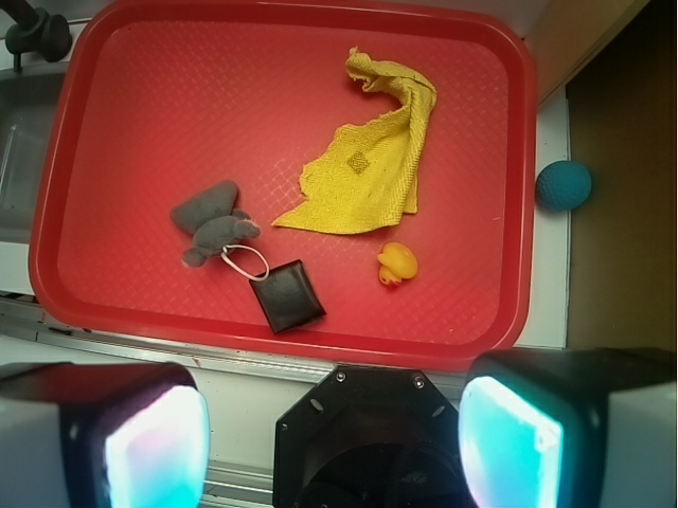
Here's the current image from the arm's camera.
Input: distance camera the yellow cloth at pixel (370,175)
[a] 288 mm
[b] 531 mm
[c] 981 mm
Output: a
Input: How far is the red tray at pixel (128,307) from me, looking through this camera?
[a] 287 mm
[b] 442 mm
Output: a
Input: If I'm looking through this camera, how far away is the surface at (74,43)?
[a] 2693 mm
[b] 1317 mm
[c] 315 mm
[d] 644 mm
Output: c
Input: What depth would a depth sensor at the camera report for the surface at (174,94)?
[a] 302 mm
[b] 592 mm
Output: a
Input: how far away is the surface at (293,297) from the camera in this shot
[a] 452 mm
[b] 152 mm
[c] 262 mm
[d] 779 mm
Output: c
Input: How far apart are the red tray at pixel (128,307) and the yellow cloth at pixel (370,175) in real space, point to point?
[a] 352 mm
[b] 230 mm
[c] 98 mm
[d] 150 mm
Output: b
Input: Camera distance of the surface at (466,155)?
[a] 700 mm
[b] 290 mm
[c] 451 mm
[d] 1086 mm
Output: b
